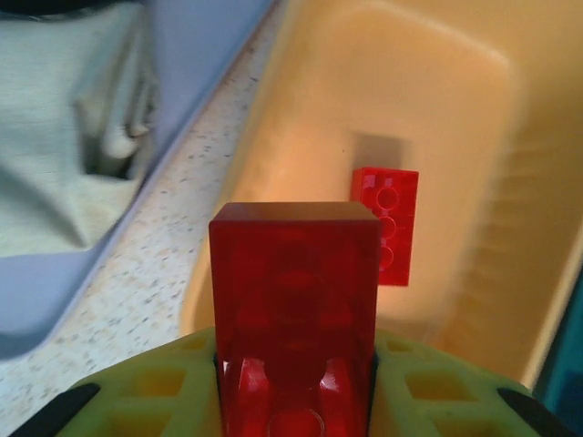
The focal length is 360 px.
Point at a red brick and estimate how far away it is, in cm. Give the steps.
Location: (293, 273)
Opposite edges: (215, 319), (374, 319)
Size in the image = 374 - 215 = 159 px
Actual size ~ 3.0 cm
Depth = focal length * actual size / size in the image = 360 * 3.0 / 159 = 6.8 cm
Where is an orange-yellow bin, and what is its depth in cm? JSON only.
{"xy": [455, 91], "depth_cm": 21.6}
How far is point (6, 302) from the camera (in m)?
0.199
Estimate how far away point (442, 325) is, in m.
0.224
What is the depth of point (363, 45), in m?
0.209
